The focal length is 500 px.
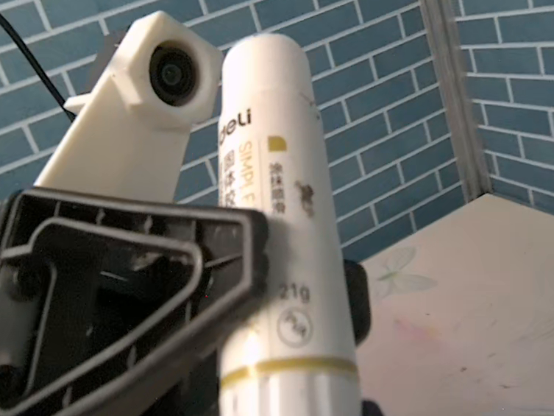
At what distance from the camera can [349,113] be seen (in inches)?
29.02

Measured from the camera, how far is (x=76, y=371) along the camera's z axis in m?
0.105

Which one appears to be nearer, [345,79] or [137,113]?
[137,113]

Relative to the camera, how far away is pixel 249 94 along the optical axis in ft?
0.378

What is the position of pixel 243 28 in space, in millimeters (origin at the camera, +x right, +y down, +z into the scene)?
(-45, -229, 655)

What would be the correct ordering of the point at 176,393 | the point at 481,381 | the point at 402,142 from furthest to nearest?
the point at 402,142, the point at 481,381, the point at 176,393

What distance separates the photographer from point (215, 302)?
92 mm

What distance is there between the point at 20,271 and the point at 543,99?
67.3 cm

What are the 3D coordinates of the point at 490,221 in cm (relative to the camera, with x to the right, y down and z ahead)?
(30.3, 1.5, 70.8)

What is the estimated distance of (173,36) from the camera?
17.4cm

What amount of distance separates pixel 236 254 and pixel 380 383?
47.6cm

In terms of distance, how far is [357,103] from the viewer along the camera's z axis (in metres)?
0.738

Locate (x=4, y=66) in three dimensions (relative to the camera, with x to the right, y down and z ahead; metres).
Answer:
(-0.320, -0.157, 0.576)

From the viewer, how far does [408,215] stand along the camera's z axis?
816 millimetres

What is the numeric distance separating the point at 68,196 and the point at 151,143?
0.198ft

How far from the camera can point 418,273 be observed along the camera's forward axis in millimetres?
662

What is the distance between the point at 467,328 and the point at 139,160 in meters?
0.465

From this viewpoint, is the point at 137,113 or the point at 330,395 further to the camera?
the point at 137,113

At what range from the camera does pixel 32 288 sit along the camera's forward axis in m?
0.127

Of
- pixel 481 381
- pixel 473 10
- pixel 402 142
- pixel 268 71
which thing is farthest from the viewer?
pixel 402 142

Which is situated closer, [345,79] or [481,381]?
[481,381]

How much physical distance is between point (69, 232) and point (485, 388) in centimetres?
44.9

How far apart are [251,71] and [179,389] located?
3.24 inches
